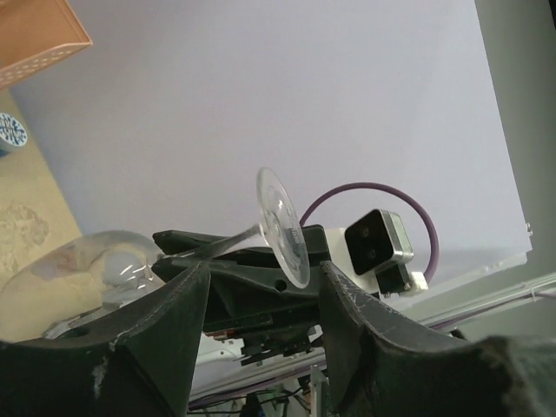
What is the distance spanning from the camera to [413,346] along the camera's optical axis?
6.0 cm

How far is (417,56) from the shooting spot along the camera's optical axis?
676 mm

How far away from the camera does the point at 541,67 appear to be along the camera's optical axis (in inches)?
72.84

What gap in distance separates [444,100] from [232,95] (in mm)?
441

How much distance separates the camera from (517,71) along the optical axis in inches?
73.08

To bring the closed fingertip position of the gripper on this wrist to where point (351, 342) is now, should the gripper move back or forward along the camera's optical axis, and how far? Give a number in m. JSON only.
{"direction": "back", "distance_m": 0.067}

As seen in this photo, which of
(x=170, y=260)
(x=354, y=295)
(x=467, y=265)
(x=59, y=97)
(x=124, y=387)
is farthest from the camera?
(x=467, y=265)

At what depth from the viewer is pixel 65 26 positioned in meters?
0.465

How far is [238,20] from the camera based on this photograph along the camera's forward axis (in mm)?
666

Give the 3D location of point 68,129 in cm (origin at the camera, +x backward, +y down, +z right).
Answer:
(-71.5, -17.4, -45.8)

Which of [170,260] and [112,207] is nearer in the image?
[170,260]

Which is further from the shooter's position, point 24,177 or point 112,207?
point 112,207

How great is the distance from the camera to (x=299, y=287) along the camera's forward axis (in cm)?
20.2

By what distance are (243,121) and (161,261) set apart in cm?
57.0

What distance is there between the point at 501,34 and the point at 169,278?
2291 millimetres

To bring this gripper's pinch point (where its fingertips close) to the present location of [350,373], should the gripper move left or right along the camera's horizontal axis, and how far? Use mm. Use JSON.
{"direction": "right", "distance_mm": 25}

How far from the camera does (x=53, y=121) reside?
711 millimetres

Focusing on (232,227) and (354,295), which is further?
(232,227)

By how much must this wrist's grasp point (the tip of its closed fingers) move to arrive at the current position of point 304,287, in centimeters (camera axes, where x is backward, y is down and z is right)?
(-5.6, 2.1, 2.2)

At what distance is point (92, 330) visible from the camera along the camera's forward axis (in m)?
0.074

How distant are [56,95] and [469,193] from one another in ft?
2.995

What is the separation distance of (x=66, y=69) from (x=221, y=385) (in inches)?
29.18

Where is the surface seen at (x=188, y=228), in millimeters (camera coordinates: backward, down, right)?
(-764, 39, -211)

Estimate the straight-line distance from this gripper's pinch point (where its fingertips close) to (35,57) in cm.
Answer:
46.6

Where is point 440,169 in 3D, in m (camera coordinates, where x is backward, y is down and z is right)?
(-0.733, -0.091, 0.346)

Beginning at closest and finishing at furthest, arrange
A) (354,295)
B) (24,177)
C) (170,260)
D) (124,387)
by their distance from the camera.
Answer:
1. (124,387)
2. (354,295)
3. (170,260)
4. (24,177)

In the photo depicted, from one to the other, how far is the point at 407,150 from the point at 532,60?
1.732 meters
